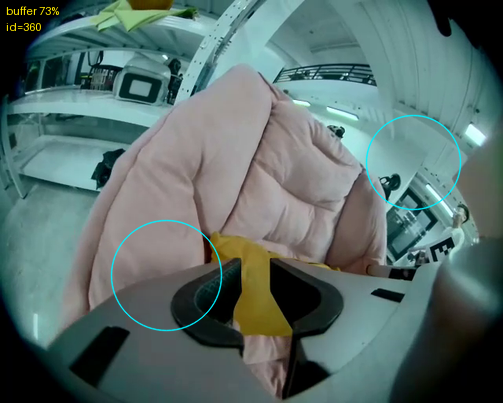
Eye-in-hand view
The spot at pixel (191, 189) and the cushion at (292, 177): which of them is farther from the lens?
the cushion at (292, 177)
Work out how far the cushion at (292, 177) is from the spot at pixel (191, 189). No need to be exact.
about 23cm
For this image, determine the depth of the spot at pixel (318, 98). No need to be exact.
about 315cm
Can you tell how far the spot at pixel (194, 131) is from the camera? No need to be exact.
about 13cm
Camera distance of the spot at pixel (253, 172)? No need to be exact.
about 26cm
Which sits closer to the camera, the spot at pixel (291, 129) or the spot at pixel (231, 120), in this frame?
the spot at pixel (231, 120)
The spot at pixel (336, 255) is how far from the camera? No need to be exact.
about 33cm
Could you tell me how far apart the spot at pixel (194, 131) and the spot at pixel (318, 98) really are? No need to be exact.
about 528cm
